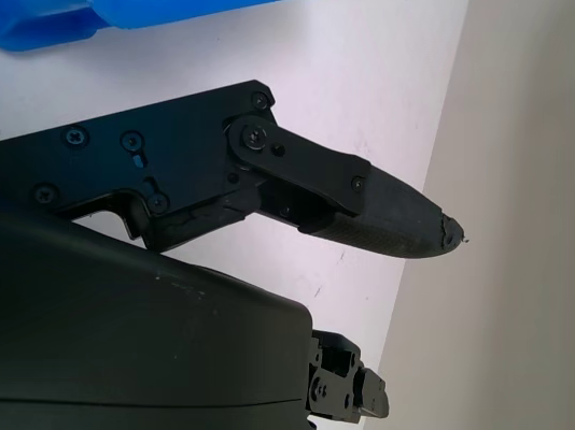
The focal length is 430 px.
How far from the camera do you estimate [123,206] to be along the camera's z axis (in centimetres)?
8.0

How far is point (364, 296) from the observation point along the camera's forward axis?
46.7 centimetres

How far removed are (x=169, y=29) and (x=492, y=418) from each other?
0.62 m

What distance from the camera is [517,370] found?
58.5cm

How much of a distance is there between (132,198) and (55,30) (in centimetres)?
12.1

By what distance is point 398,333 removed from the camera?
59.7cm

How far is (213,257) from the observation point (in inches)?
10.18

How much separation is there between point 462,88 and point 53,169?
2.368ft

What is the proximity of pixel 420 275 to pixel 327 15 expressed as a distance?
40.9 cm

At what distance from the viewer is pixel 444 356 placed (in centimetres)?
59.5

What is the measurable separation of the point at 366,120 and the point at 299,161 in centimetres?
35.1

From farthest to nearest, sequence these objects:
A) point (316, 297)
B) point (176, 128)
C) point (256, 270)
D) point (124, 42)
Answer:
1. point (316, 297)
2. point (256, 270)
3. point (124, 42)
4. point (176, 128)

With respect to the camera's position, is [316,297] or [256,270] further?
[316,297]

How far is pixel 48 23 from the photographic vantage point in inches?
6.02

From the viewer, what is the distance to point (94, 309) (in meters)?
0.06

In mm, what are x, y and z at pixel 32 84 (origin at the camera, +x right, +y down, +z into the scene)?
(-99, -51, 160)

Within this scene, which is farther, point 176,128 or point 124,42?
point 124,42

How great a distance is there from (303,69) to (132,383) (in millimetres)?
290

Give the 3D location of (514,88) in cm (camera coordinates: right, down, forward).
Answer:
(36.5, -20.4, 67.3)

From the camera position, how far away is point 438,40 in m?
0.59

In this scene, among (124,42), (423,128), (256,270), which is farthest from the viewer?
(423,128)

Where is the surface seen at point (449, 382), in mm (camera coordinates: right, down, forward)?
(222, 230, 588)
